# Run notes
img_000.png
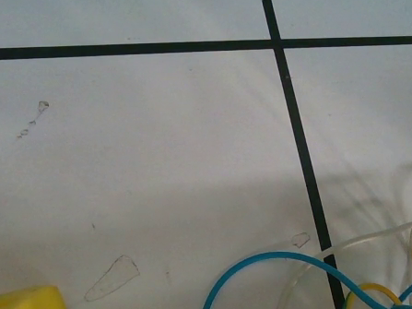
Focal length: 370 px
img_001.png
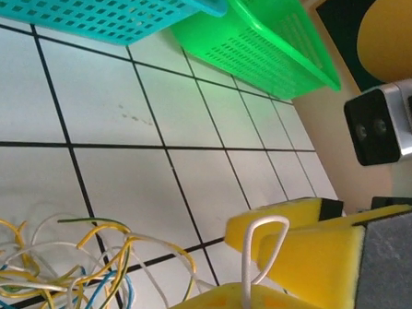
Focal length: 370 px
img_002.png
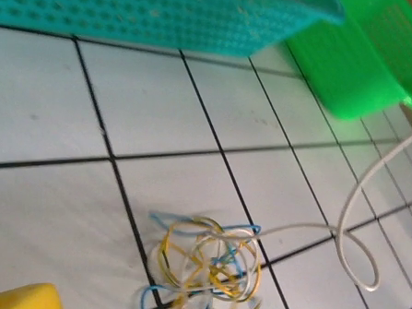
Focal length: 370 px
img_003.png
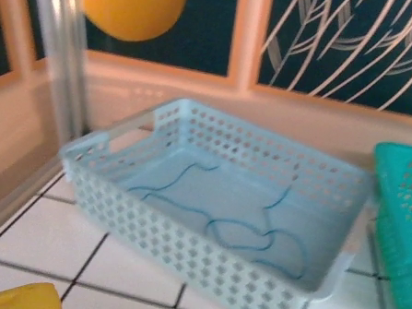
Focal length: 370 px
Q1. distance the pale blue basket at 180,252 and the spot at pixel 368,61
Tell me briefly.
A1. About 34.3 cm apart.

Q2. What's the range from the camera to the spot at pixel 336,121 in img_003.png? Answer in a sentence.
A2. The depth is 51.3 cm.

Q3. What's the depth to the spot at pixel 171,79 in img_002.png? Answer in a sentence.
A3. I'd estimate 31.9 cm.

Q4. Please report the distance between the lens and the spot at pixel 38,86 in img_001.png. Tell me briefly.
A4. 28.4 cm from the camera.

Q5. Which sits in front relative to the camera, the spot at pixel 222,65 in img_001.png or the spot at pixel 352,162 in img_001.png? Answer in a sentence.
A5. It's the spot at pixel 222,65 in img_001.png.

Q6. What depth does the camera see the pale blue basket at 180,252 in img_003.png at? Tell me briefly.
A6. Around 32.7 cm.

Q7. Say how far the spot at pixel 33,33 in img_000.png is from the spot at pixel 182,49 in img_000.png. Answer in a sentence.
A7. They're about 4.6 cm apart.

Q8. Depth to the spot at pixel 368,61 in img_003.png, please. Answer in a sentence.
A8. The spot at pixel 368,61 in img_003.png sits about 46.4 cm away.

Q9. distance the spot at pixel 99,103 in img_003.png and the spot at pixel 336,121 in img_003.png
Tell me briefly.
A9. Looks like 37.2 cm.

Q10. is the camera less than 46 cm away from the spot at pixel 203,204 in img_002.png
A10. Yes.

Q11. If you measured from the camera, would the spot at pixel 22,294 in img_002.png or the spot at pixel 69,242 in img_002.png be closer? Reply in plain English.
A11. The spot at pixel 22,294 in img_002.png, by the look of it.

